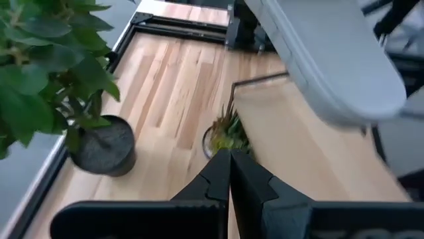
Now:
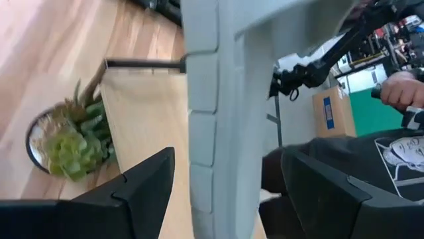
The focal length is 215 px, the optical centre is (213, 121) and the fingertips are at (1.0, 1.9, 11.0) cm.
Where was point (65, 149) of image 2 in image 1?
[222, 146]
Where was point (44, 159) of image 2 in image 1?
[212, 154]
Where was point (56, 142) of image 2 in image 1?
[216, 143]
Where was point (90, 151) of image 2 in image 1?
[236, 147]
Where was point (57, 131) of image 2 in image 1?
[216, 137]
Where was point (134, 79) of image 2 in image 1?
[258, 93]
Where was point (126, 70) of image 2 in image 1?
[248, 88]
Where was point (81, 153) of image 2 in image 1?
[231, 148]
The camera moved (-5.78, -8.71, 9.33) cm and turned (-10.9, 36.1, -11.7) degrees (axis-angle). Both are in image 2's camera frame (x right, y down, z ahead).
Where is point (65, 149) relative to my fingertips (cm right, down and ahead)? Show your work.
In image 1: (222, 146)
Lens distortion: small
Without the rotation = (222, 146) rotated by (10.9, -36.1, 11.7) degrees = (68, 90)
Parallax in y = 90 − 149 = -59 px
Pixels from centre = 90 − 121 = -31 px
Depth = (focal length × move down − pixels from centre × move ahead) ÷ parallax = (215 × (-8.71) − (-31) × 9.33) ÷ (-59) = (-1872.65 − (-289.23)) ÷ (-59) = -1583.42 ÷ (-59) = 26.8 cm
Right of the camera ≈ -18.6 cm
Down from the camera ≈ 3.6 cm
Offset = (right, down, depth) − fingertips = (-18.6, 3.6, 26.8) − (1.0, 1.9, 11.0) = (-19.6, 1.7, 15.8) cm
Between the fingers? no
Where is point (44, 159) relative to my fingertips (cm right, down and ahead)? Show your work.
In image 1: (212, 154)
Lens distortion: small
Without the rotation = (212, 154) rotated by (10.9, -36.1, 11.7) degrees = (52, 97)
Parallax in y = 97 − 159 = -62 px
Pixels from centre = 97 − 121 = -24 px
Depth = (focal length × move down − pixels from centre × move ahead) ÷ parallax = (215 × (-8.71) − (-24) × 9.33) ÷ (-62) = (-1872.65 − (-223.92)) ÷ (-62) = -1648.73 ÷ (-62) = 26.6 cm
Right of the camera ≈ -21.2 cm
Down from the camera ≈ 4.8 cm
Offset = (right, down, depth) − fingertips = (-21.2, 4.8, 26.6) − (1.0, 1.9, 11.0) = (-22.2, 2.9, 15.6) cm
Between the fingers? no
